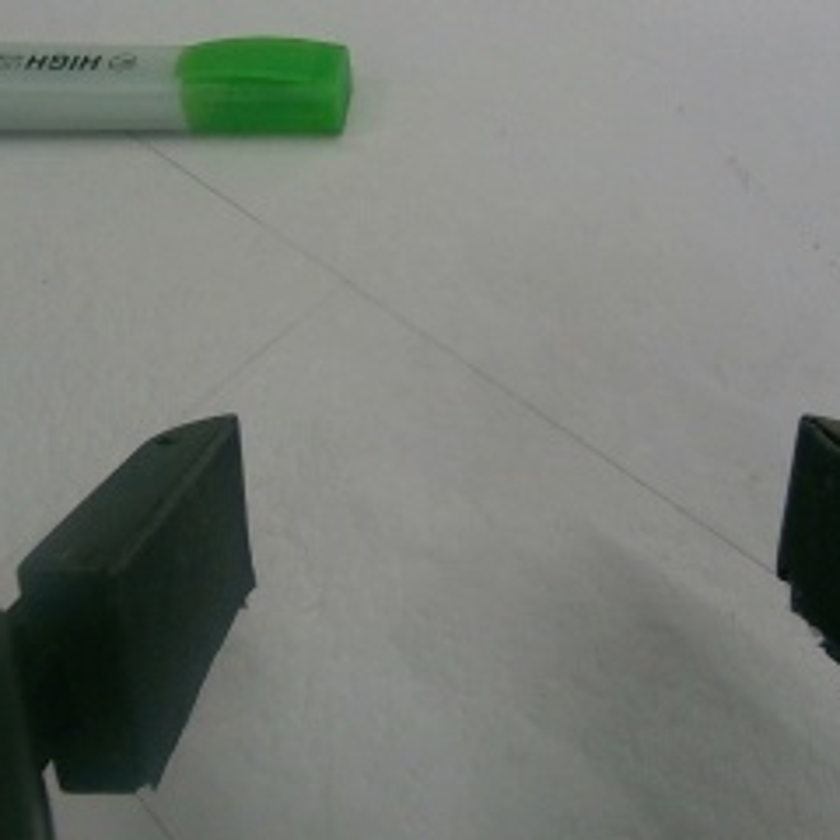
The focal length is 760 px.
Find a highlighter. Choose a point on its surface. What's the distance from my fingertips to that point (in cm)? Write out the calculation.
Where the fingertips would meet: at (506, 463), depth ≈ 11.2 cm
Highlighter: at (117, 89), depth ≈ 18.8 cm
Ahead = object depth − fingertip depth = 18.8 − 11.2 = 7.6 cm
Right of the fingertips ≈ -9.1 cm
Down from the fingertips ≈ -8.9 cm
Distance = √(ahead² + right² + down²) = √(7.6² + (-9.1)² + (-8.9)²) = 14.8 cm
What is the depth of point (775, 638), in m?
0.127
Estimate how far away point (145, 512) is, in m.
0.072
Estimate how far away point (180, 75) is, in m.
0.187
